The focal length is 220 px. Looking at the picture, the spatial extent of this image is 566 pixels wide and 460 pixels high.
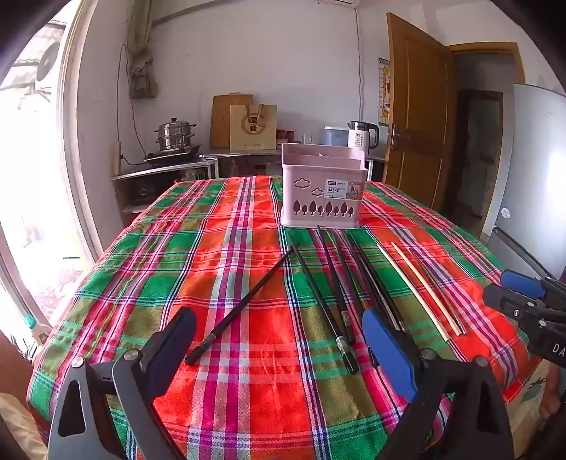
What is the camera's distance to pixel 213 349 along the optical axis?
0.562 feet

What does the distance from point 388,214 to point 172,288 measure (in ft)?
1.470

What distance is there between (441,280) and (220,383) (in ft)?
1.016

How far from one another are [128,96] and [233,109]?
0.857m

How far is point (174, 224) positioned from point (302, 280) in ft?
0.885

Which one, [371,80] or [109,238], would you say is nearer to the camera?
[109,238]

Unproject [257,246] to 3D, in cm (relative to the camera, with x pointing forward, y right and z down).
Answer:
(32.3, -3.4, -0.2)

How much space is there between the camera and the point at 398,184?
1.415 metres

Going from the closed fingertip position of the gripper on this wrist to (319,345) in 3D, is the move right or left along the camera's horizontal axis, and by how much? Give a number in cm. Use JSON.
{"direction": "right", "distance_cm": 3.6}

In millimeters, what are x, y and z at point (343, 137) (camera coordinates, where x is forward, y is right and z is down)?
(1392, 462, -806)

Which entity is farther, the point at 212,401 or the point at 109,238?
the point at 109,238

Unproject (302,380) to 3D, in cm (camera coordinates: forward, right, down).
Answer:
(15.0, 1.8, 10.6)

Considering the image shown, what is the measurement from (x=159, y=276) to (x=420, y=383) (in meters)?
0.289

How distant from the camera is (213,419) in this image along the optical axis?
0.377 feet

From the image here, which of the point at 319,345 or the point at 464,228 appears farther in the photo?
the point at 464,228

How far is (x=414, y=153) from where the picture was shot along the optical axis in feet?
4.252

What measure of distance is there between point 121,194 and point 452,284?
1.712 meters

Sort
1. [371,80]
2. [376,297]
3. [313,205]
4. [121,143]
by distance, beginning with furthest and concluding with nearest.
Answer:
[371,80], [121,143], [313,205], [376,297]

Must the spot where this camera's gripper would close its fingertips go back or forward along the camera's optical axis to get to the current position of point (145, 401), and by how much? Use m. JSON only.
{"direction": "back", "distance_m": 0.088}

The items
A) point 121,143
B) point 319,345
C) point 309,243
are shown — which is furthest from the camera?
point 121,143

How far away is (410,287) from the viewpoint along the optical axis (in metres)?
0.242

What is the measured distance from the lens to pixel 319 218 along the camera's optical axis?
0.379m

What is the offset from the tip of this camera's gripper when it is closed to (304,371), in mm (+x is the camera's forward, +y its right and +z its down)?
(27, 20, 67)

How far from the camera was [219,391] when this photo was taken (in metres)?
0.136

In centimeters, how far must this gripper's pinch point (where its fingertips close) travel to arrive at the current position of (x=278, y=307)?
9.5

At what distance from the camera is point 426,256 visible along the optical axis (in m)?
0.304

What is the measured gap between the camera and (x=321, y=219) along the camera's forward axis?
1.245 ft
